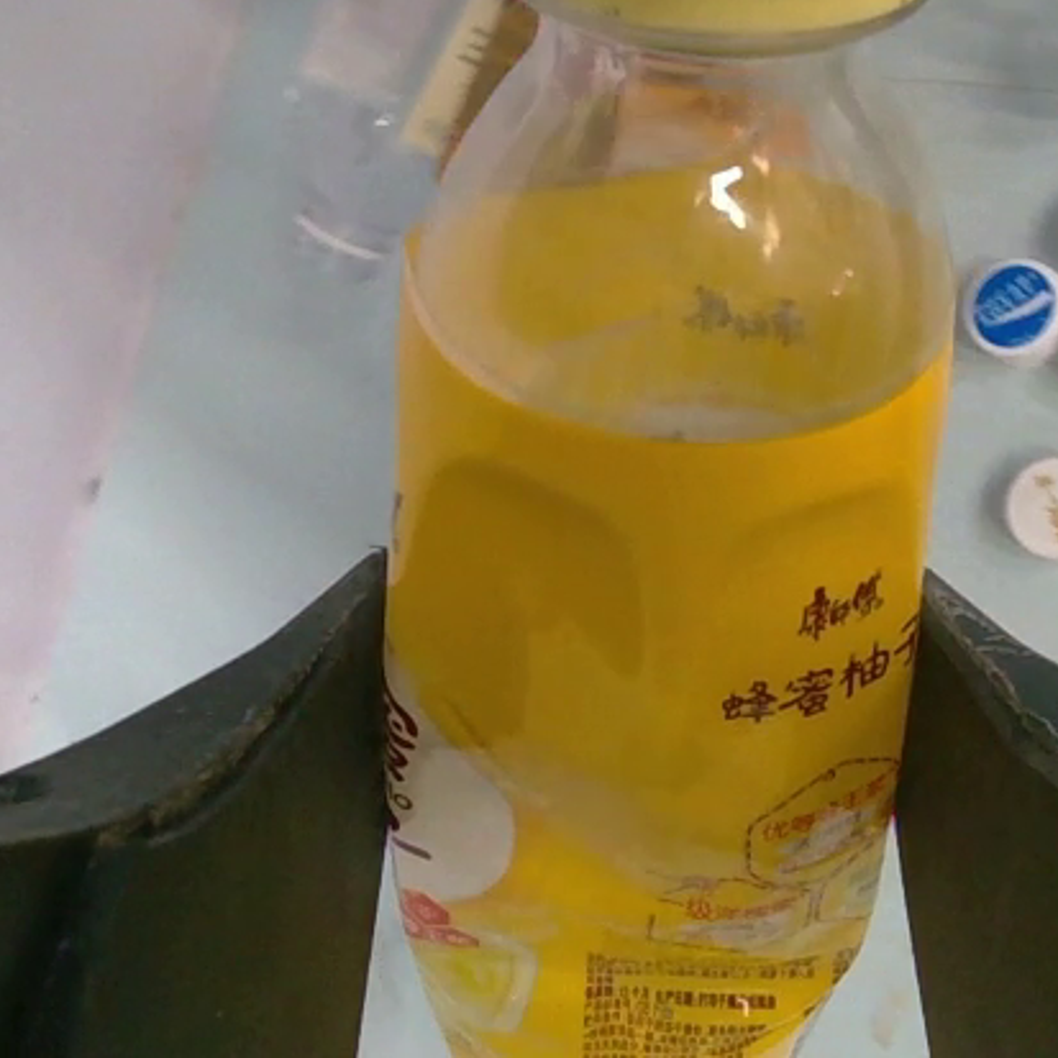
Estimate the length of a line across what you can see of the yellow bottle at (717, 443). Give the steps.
Physical span: about 4.9 cm
Opposite edges: (399, 425), (931, 456)
Apparent span = sqrt((931 - 399)^2 + (456 - 425)^2) = 533 px
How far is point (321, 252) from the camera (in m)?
0.46
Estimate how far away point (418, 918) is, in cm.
14.1
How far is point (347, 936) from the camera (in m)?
0.10
